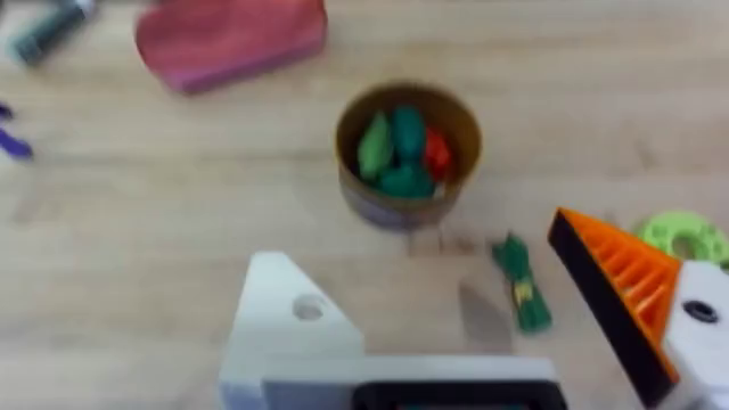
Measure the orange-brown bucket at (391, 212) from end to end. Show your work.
Physical size ≈ 15.1 cm
Opposite edges: (408, 82), (408, 228)
Size in the image = 228 - 82 = 146 px
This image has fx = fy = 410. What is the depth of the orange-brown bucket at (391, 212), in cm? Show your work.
Distance from the camera = focal length * physical size / size in the image = 410 * 15.1 / 146 = 42.4 cm
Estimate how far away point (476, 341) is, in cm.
41.2
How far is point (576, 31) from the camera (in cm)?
60.2
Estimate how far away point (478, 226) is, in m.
0.47
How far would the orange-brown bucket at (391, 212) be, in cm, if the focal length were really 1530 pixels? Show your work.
Distance from the camera = focal length * physical size / size in the image = 1530 * 15.1 / 146 = 158.2 cm
